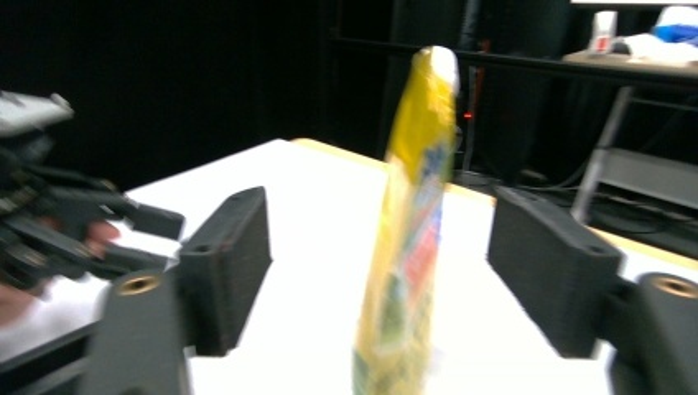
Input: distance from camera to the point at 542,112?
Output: About 136.6 cm from the camera.
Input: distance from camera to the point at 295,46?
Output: About 138.5 cm from the camera.
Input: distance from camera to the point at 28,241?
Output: About 20.1 cm from the camera.
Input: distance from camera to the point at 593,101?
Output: About 159.8 cm from the camera.
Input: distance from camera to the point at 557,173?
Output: About 179.7 cm from the camera.
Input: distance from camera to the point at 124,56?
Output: About 97.6 cm from the camera.
